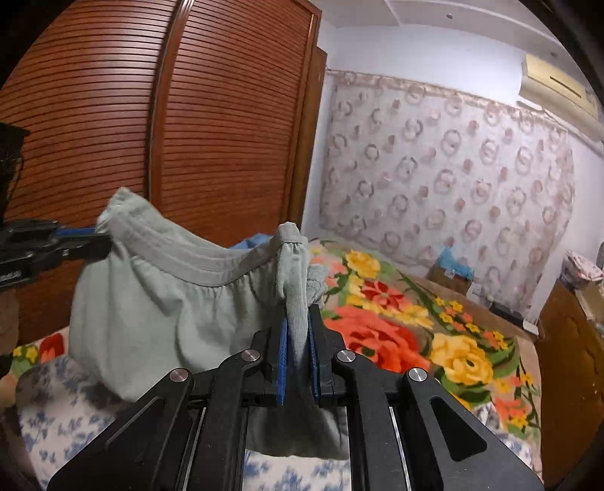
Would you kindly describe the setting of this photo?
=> It is a bedroom with floral bedding, a curtain and an air conditioner on the wall.
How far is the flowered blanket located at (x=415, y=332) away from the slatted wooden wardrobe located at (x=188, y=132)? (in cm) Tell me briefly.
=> Around 110.4 centimetres.
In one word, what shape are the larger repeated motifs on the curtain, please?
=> Rings
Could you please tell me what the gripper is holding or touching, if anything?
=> The gripper is holding a pale grey-green garment by its waistband.
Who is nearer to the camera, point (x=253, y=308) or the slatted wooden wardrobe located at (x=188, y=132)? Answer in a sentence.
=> That's point (x=253, y=308).
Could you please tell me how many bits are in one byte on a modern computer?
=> Eight bits
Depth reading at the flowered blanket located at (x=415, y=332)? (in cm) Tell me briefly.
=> 77.4 centimetres or so.
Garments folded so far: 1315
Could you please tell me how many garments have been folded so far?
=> 1315 garments
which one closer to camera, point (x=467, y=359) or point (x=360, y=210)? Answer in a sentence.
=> Point (x=467, y=359) is nearer.
